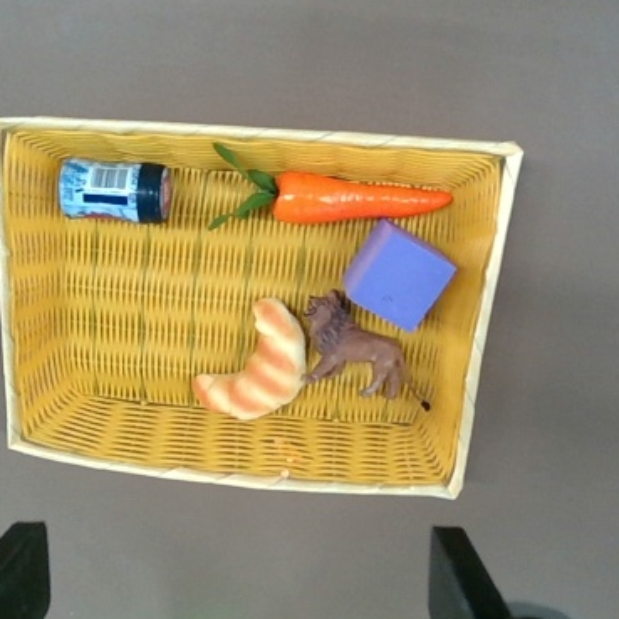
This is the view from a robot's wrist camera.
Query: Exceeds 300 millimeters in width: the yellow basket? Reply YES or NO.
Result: YES
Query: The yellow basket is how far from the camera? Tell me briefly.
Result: 574 millimeters, roughly.
